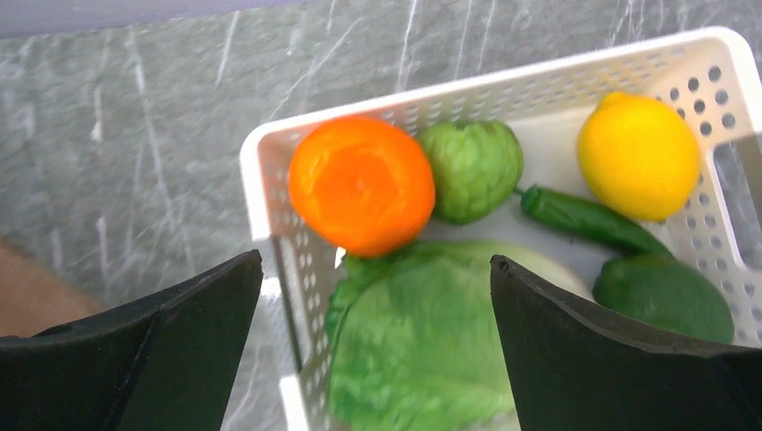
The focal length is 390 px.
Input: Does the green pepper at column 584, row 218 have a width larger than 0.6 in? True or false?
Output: True.
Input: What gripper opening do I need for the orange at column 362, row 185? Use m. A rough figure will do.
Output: 0.08 m.
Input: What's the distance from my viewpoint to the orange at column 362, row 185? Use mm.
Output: 205 mm.
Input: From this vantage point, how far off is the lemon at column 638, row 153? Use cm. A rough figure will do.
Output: 24 cm.
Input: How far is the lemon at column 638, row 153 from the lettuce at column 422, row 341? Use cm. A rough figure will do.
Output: 18 cm.
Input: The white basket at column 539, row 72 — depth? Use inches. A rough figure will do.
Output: 9 in.
